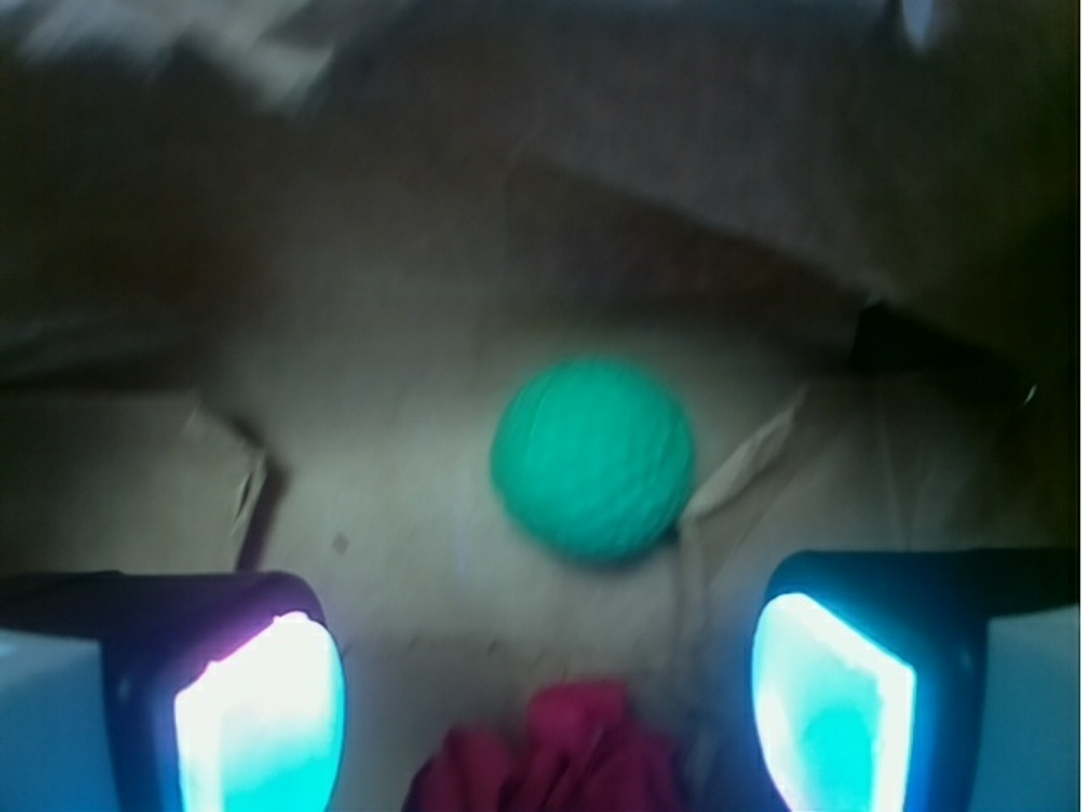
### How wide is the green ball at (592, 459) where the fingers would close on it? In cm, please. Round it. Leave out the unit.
4

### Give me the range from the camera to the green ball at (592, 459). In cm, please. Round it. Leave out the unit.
10

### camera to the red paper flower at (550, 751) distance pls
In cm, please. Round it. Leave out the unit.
10

